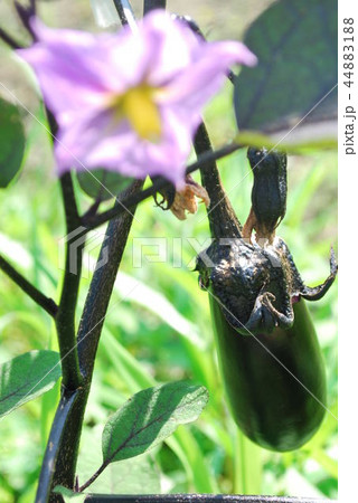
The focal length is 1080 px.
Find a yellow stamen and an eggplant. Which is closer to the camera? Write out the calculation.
Yellow stamen: pixel (140, 112), depth ≈ 26.4 cm
Eggplant: pixel (262, 312), depth ≈ 43.7 cm
Depths: 26.4 < 43.7
Closer to the camera: yellow stamen
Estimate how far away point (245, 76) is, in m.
0.33
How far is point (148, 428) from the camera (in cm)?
41.6
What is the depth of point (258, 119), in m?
0.32
